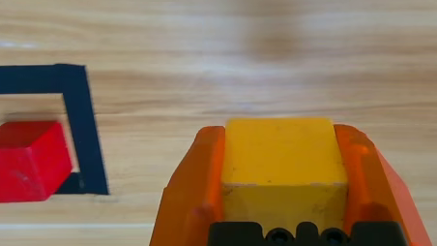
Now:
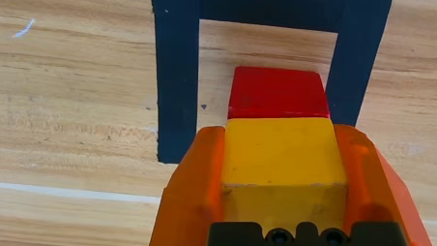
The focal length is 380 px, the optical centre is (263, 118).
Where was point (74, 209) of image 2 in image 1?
out of view
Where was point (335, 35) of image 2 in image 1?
[60, 95]
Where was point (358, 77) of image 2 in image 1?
[88, 121]
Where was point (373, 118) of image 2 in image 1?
[112, 148]
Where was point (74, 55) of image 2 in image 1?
out of view
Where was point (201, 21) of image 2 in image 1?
out of view
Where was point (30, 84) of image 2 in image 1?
out of view
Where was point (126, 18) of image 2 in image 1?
out of view
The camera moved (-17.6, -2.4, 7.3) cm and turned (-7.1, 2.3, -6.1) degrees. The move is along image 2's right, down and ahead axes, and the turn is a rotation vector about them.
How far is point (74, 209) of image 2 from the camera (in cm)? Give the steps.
Match in image 1: out of view, so can't triangulate
Depth ≈ 23.0 cm
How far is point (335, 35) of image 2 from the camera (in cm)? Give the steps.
Match in image 1: (60, 95)
Lens distortion: small
Without the rotation = (60, 95) rotated by (7.1, -2.3, 6.1) degrees = (42, 23)
Disparity in x = 42 − 335 = -293 px
Pixels from centre = 42 − 263 = -221 px
Depth = (focal length × move right − pixels from centre × move ahead) / disparity = (380 × (-17.6) − (-221) × 7.3) / (-293) = (-6688 − (-1613.3)) / (-293) = -5074.7 / (-293) = 17.3 cm
